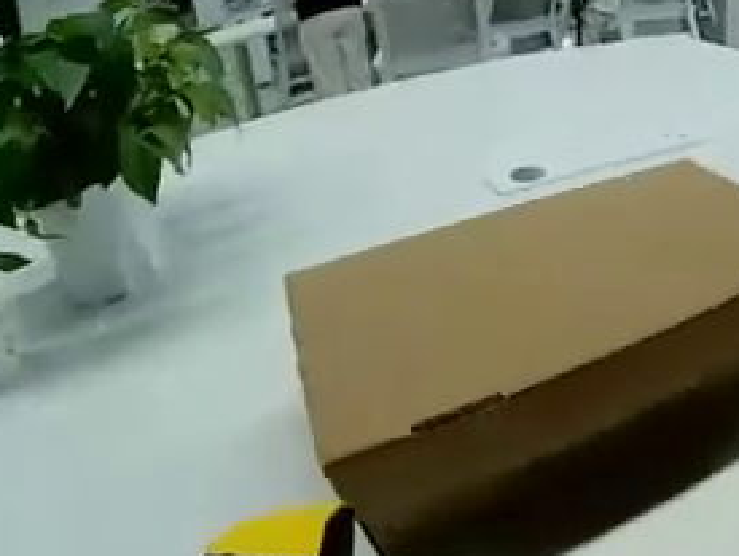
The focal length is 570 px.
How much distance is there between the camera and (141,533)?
12.65 inches

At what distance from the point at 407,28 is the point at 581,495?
222.4 cm

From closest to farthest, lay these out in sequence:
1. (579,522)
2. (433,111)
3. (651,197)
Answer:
(579,522)
(651,197)
(433,111)

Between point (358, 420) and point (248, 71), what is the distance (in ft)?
10.778

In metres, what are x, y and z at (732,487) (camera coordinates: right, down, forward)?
(0.180, 0.115, 0.237)

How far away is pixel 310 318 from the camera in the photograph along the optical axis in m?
0.308

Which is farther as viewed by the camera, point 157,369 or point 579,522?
point 157,369

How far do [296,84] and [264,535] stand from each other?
10.611 feet

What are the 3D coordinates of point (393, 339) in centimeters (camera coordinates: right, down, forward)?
(1.1, 3.0, 27.5)

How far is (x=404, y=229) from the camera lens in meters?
0.563

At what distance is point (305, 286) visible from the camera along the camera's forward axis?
1.103ft

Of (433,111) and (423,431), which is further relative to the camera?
(433,111)

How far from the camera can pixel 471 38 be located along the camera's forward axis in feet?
7.146

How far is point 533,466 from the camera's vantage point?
0.834 ft

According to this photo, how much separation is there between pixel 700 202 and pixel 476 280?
15.4 centimetres

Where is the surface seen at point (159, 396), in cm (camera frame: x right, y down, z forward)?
(-17.6, 9.3, 43.4)

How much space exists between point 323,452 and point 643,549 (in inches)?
6.25

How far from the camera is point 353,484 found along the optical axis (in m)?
0.230

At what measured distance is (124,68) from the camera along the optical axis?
500 mm

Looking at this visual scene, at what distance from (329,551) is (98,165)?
1.602ft

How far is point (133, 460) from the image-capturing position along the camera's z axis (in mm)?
379

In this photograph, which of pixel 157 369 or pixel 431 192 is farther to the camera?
pixel 431 192

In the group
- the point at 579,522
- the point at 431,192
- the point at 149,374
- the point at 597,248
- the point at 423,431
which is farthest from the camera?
the point at 431,192
